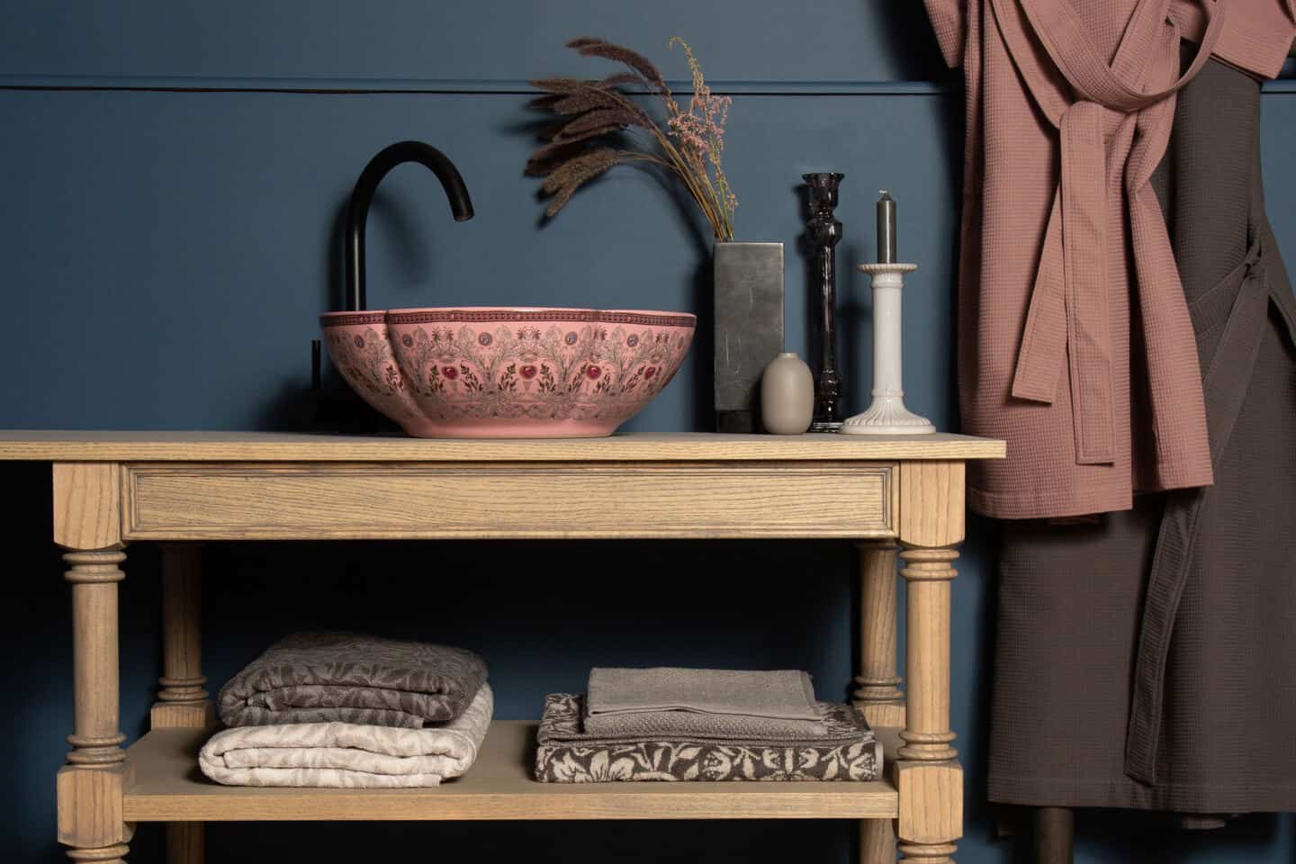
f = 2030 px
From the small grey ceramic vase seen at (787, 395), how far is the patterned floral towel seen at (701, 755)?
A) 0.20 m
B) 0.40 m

B) 0.40 m

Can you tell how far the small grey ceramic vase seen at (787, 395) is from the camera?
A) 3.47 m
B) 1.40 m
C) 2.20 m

C) 2.20 m

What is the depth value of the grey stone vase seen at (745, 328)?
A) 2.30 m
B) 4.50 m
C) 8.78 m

A) 2.30 m

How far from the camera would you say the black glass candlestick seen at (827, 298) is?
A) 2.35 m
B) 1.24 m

A) 2.35 m

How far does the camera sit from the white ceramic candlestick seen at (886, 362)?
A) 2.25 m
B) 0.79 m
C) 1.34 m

A) 2.25 m

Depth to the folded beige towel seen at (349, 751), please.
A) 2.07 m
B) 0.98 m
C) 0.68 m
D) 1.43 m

A) 2.07 m

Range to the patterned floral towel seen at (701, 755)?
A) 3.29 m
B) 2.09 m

B) 2.09 m

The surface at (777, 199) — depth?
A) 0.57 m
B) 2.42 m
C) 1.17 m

B) 2.42 m

